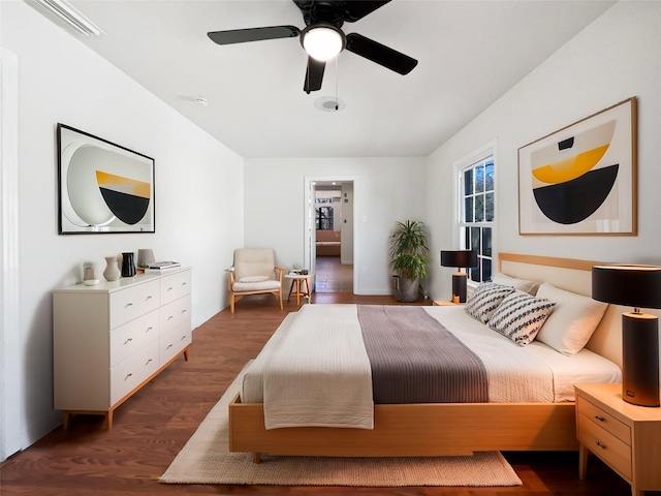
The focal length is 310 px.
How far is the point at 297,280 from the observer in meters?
5.25

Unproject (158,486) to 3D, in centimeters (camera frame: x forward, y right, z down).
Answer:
(156, -87, 120)

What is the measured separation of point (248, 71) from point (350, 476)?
9.78 feet

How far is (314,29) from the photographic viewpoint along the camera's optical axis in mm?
1699

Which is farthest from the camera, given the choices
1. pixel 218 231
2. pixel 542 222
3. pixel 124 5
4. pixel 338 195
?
pixel 338 195

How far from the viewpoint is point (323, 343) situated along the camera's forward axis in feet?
6.48

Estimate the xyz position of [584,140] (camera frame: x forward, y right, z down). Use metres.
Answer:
(2.06, 1.68, -0.72)

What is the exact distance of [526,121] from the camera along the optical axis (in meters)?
2.70

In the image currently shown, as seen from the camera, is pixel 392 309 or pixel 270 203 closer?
pixel 392 309

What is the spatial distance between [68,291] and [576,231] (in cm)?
337

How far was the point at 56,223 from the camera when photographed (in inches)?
80.4

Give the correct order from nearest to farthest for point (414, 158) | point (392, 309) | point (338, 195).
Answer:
point (392, 309), point (414, 158), point (338, 195)

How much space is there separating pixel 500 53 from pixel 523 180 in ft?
3.44

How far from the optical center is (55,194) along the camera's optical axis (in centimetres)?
204

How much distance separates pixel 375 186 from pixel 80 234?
455 centimetres

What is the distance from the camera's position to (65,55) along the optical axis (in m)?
2.09

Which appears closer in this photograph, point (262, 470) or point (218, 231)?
point (262, 470)

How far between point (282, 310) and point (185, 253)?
176cm

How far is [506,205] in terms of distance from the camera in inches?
121

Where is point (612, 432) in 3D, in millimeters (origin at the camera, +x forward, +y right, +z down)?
(1393, 1269, 829)

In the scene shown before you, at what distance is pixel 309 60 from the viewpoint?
1.98 meters

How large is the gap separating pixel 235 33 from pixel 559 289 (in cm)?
267
